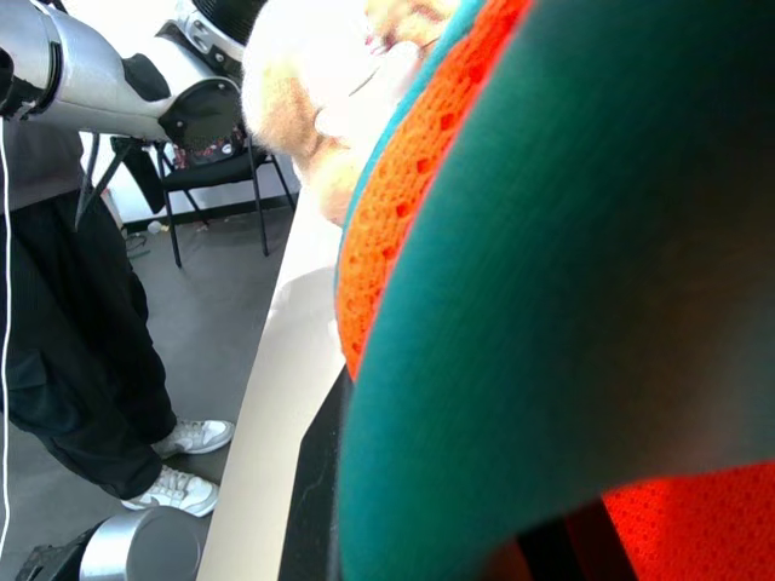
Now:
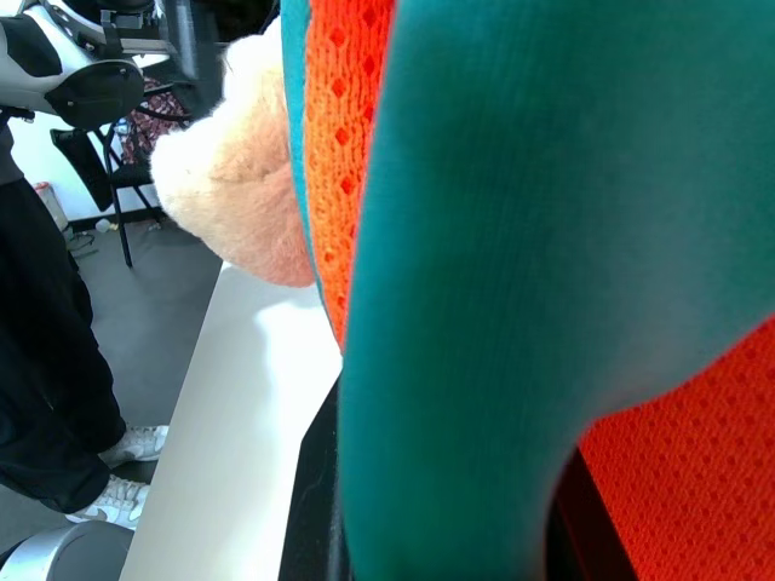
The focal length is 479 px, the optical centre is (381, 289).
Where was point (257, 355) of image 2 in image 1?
[310, 356]
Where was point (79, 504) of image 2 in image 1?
[134, 491]
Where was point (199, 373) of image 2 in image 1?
[256, 372]
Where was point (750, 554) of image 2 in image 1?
out of view
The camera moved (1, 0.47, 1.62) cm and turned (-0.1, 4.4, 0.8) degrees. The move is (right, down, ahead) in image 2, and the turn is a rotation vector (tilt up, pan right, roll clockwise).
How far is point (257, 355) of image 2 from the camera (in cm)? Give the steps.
In image 1: (310, 356)
Lens distortion: small
With the camera's turn undone = (310, 356) rotated by (0.1, -4.4, -0.8) degrees = (273, 357)
Shift in x = 273 − 257 = 16 px
Pixels from centre = 273 − 381 = -108 px
Depth = (focal length × move right − pixels from centre × move ahead) ÷ shift = (479 × 1 − (-108) × 1.62) ÷ 16 = (479 − (-174.96)) ÷ 16 = 653.96 ÷ 16 = 40.9 cm
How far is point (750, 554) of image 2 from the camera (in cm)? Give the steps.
In image 1: out of view, so can't triangulate
Depth by eye ≈ 8.8 cm
